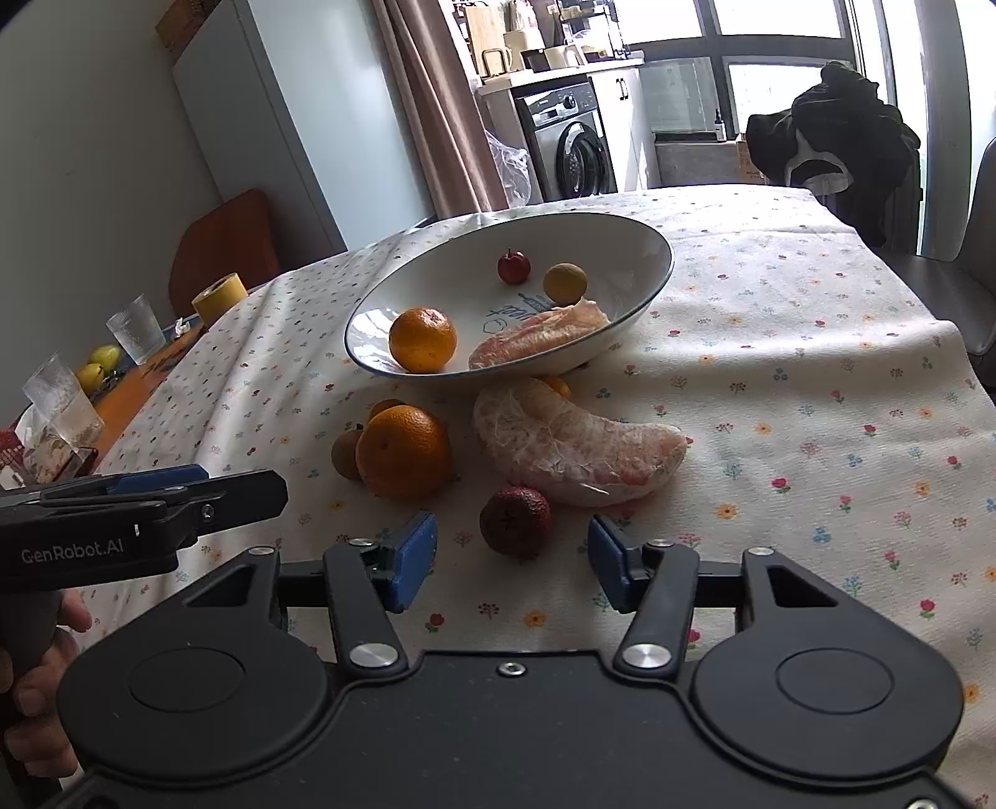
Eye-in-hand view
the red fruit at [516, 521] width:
2.6 cm
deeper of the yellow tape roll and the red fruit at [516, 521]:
the yellow tape roll
